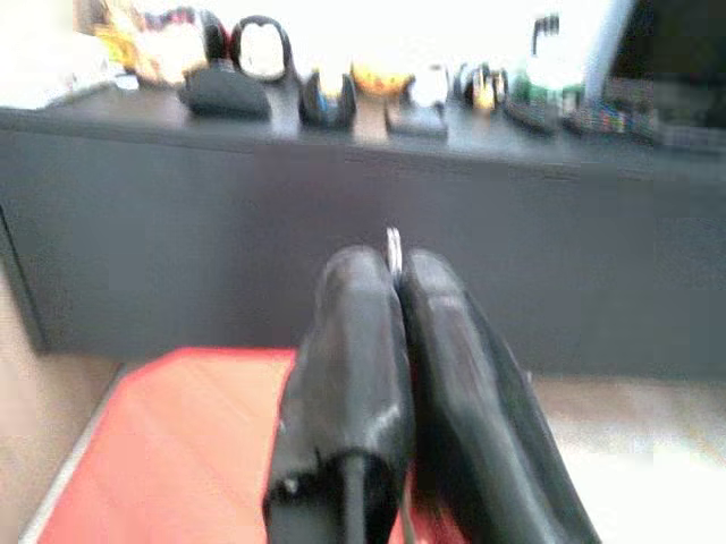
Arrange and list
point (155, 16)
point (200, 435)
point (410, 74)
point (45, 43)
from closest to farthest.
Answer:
point (200, 435) < point (45, 43) < point (155, 16) < point (410, 74)

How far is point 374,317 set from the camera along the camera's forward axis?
0.208 ft

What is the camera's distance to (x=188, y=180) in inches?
20.23

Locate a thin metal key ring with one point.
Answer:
[393, 241]

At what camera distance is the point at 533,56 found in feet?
2.79

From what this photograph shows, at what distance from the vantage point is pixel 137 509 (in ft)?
0.84

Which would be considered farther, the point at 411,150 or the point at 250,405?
the point at 411,150

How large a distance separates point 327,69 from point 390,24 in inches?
13.85

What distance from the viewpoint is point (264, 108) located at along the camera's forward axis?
53.8 cm

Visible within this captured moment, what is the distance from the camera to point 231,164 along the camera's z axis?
50.7 centimetres

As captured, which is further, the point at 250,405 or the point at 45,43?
the point at 45,43

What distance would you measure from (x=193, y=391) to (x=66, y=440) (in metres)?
0.55

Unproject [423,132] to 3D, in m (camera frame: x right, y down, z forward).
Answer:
(0.078, -0.165, 0.559)

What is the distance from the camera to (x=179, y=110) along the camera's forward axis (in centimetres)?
54.6

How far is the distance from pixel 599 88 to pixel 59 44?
2.915 ft

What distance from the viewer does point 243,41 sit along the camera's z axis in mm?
721

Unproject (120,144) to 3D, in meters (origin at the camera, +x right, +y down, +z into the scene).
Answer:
(-0.258, -0.132, 0.492)

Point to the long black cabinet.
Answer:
(339, 181)

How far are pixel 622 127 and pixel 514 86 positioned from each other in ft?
0.69
